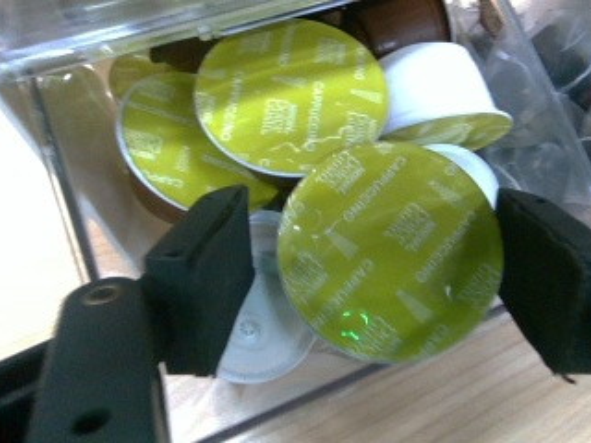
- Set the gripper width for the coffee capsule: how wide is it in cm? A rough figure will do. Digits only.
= 5
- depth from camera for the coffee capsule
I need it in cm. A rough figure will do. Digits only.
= 9
